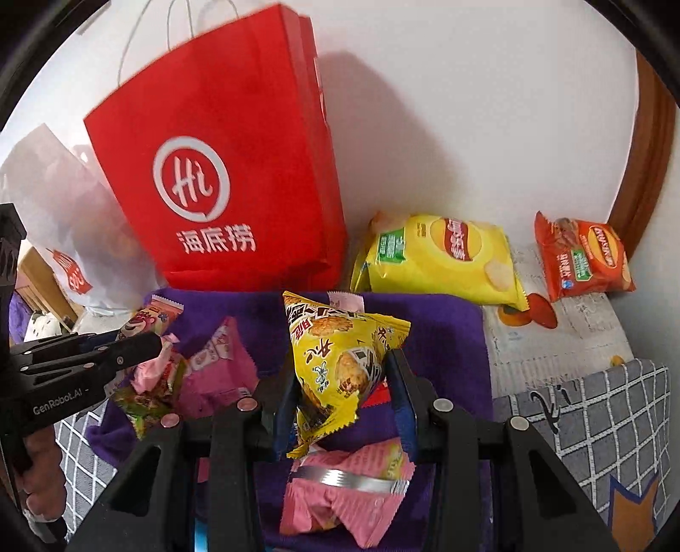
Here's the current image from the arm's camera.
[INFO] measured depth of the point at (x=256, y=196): 19.0 centimetres
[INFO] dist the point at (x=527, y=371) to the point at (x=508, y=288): 8.7 centimetres
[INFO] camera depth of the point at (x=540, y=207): 28.2 centimetres
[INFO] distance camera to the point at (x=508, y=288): 23.3 centimetres
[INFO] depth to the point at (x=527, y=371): 19.1 centimetres
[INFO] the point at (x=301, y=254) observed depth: 22.9 centimetres
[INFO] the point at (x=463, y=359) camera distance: 18.7 centimetres
